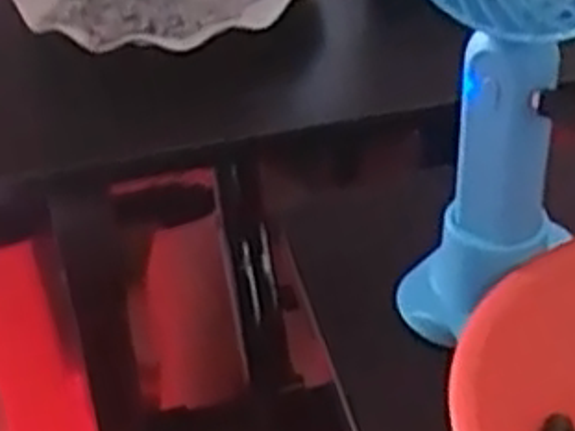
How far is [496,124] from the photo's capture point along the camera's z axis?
0.409 m

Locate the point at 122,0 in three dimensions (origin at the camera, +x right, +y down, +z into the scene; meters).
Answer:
(-0.093, -0.122, 0.615)

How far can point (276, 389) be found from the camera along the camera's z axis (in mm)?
738

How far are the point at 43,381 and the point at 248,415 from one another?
0.503 m

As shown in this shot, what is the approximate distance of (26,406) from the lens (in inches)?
47.02

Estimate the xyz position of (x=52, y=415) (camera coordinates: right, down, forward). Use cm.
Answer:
(-25.5, 21.7, 119.4)

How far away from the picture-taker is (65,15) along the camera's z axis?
2.018ft

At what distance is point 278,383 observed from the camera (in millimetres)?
739

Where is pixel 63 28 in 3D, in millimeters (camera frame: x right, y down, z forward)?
(-122, -102, 590)

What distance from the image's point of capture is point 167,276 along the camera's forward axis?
1.262 metres

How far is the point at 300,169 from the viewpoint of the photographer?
58.8 cm

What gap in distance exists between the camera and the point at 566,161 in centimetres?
56.3

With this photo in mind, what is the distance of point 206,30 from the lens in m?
0.605

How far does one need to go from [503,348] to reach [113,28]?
0.967ft

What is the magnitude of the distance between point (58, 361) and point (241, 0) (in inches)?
24.83
